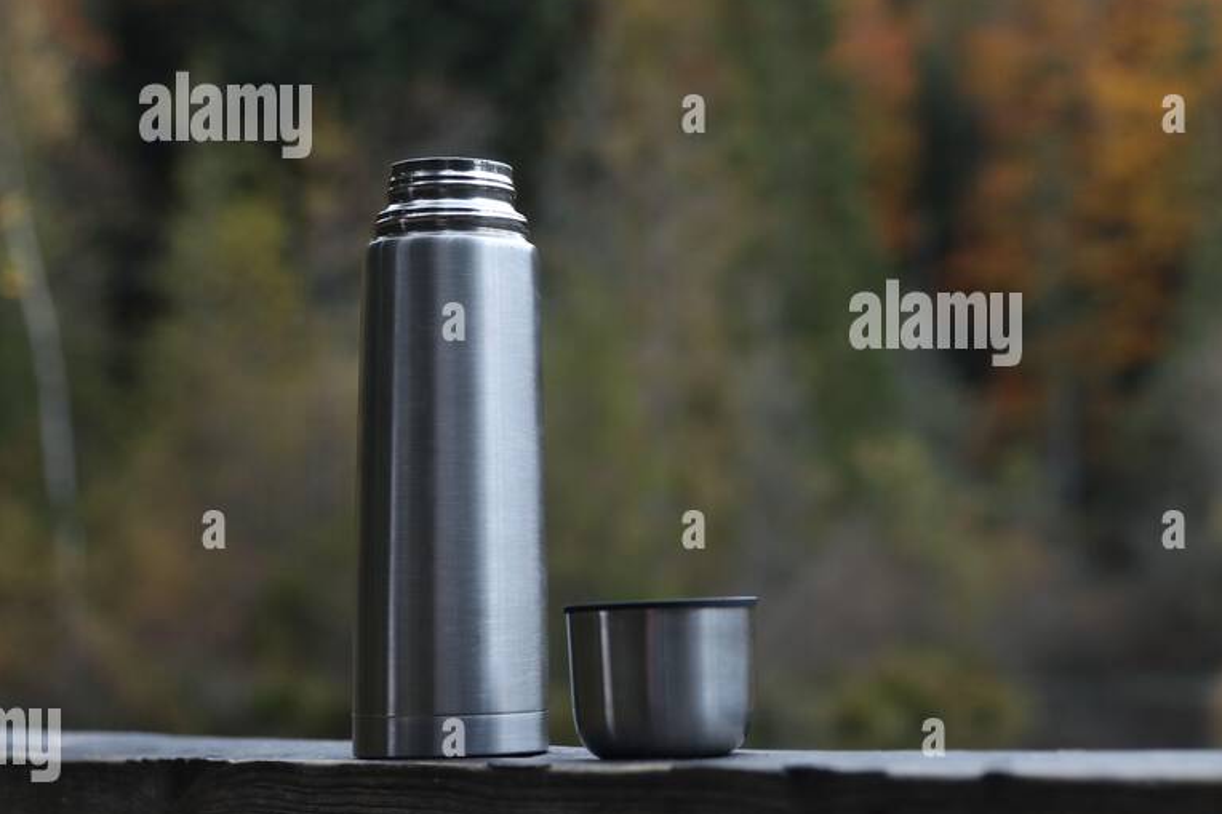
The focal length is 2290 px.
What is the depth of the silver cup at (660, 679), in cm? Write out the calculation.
Endpoints: (568, 678), (751, 678)
Real size ~ 12.0 cm
Apparent size = 751 - 568 = 183 px
Distance = focal length * real size / apparent size = 2290 * 12.0 / 183 = 150.2 cm
